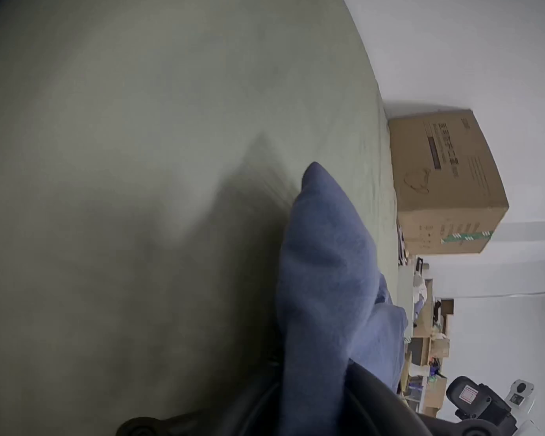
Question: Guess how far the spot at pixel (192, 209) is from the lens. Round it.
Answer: 8 cm

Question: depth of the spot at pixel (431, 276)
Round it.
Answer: 236 cm

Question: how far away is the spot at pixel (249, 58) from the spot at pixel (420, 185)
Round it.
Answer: 92 cm

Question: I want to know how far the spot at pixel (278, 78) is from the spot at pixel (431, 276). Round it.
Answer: 315 cm

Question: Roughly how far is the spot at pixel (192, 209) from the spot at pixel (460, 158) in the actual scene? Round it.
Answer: 109 cm

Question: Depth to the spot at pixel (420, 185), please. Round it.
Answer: 78 cm

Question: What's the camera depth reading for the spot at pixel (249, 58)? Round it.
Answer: 11 cm

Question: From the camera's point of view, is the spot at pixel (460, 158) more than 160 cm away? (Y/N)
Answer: N

